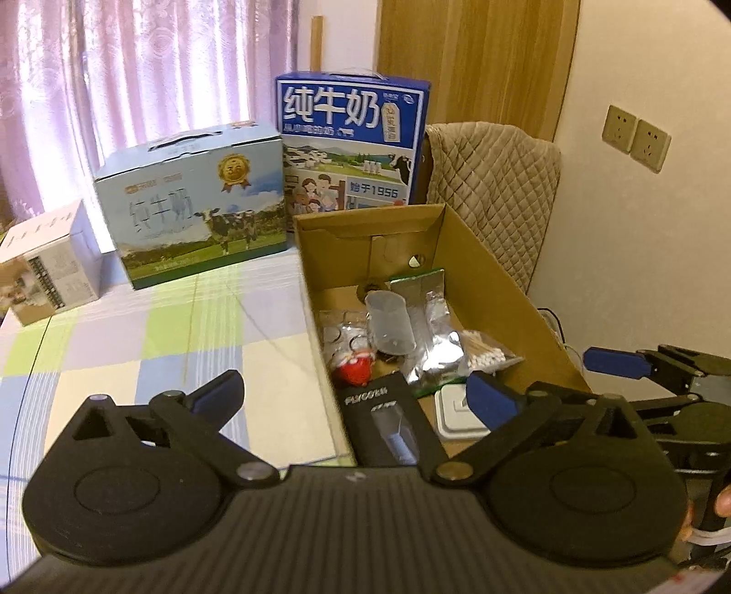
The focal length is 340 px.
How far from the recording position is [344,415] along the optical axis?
31.2 cm

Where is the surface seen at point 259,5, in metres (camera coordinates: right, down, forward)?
(-0.350, -1.036, 0.872)

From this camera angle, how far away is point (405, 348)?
386mm

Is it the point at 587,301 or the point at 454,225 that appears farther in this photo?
the point at 587,301

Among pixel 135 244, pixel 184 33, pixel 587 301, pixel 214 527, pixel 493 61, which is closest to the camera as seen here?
pixel 214 527

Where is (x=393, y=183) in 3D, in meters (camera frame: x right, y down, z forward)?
(0.057, -0.165, 0.503)

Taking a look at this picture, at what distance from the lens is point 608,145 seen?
56.4 centimetres

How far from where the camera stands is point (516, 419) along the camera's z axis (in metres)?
0.078

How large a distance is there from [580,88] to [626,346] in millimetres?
627

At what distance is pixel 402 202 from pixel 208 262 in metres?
0.324

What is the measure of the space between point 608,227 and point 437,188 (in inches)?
17.09

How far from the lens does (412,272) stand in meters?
0.531

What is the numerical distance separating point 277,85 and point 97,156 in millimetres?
1136

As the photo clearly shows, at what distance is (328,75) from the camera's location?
17.40 inches

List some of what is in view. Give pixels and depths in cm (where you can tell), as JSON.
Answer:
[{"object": "dark blue milk carton case", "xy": [352, 142], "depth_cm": 47.5}, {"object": "beige quilted cover", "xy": [498, 188], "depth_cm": 68.4}, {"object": "open brown cardboard box", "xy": [498, 279], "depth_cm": 36.7}, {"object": "counter", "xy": [137, 347], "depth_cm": 40.1}, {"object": "clear plastic measuring cup", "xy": [389, 325]}, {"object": "white square plastic adapter", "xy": [452, 411], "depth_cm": 33.9}]

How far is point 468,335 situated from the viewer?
39.3cm

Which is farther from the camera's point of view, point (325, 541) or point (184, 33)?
point (184, 33)

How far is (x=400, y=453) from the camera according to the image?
287 millimetres
